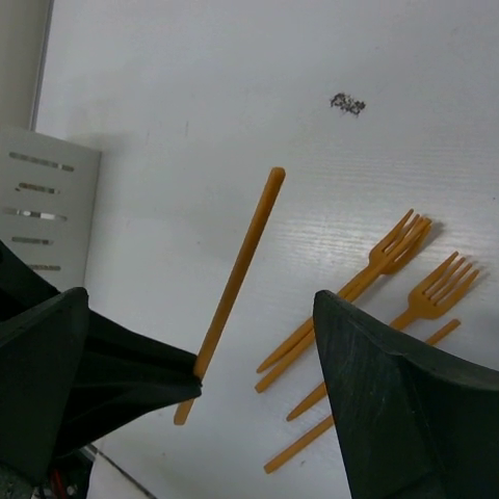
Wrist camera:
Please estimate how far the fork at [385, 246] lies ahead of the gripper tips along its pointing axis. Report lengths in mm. It's 97 millimetres.
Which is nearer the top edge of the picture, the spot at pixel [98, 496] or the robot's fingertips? The robot's fingertips are nearer the top of the picture than the spot at pixel [98, 496].
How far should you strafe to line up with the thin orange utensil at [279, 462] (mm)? That's 56 millimetres to the right.
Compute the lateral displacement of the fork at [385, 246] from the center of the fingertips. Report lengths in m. For the fork at [385, 246]: 0.121 metres to the right.
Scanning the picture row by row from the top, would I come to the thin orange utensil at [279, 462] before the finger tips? No.
